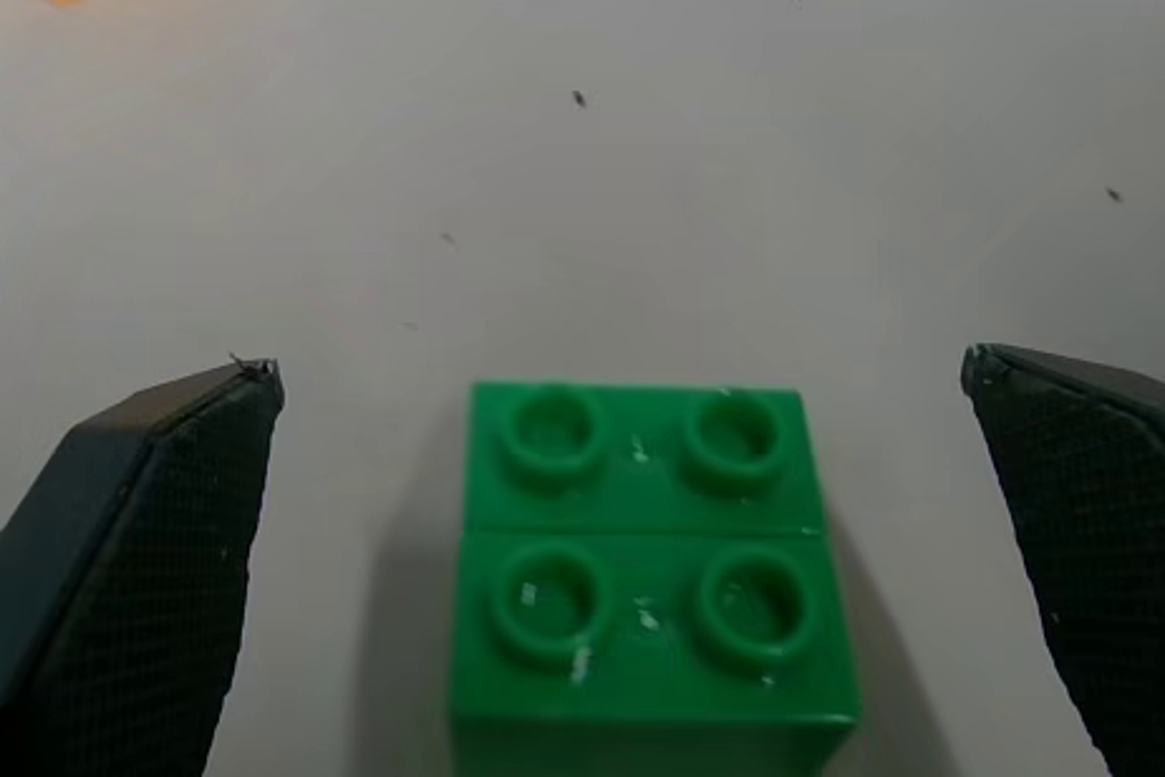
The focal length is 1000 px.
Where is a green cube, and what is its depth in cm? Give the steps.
Pixel: (654, 687)
Edge pixels: (457, 611), (840, 619)
Size in the image = √((840 − 457)² + (619 − 611)²) = 383 px
Real size ≈ 3.2 cm
Distance from the camera = focal length × real size ÷ size in the image = 1000 × 3.2 ÷ 383 = 8.4 cm
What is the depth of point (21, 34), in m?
0.198
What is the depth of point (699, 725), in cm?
8.1
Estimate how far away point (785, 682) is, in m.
0.082
